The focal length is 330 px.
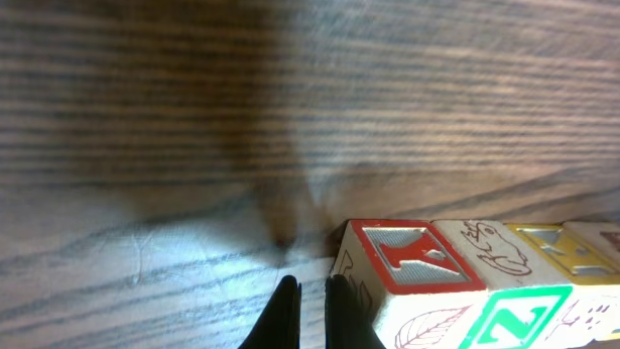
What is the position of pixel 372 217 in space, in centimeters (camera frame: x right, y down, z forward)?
(1.9, 1.3, 10.2)

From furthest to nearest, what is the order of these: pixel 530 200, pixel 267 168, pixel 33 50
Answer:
pixel 530 200 > pixel 267 168 > pixel 33 50

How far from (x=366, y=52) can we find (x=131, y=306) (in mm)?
98

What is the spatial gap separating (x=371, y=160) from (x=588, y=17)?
6.7cm

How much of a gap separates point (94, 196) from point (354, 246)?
0.069m

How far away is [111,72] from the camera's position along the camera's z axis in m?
0.067

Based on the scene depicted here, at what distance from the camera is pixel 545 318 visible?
96 millimetres

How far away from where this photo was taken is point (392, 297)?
0.251 ft

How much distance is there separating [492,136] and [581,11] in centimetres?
3.7

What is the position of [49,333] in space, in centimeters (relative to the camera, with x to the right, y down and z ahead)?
(-7.7, 4.7, 9.5)

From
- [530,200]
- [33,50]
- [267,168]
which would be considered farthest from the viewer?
[530,200]

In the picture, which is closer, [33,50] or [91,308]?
[33,50]

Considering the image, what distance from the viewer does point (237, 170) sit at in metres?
0.084

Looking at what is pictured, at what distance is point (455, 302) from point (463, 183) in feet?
0.126

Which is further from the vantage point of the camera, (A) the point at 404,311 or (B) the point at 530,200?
(B) the point at 530,200

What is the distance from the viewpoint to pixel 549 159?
107mm

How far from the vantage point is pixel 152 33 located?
2.56 inches

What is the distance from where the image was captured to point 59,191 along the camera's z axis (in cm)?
7.6

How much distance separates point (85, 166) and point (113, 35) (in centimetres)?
3.1

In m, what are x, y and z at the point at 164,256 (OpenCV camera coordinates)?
(-0.041, 0.023, 0.092)

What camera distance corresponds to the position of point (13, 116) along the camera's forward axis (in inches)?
2.61

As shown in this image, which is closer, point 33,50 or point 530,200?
point 33,50

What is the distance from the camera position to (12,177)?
0.072 metres
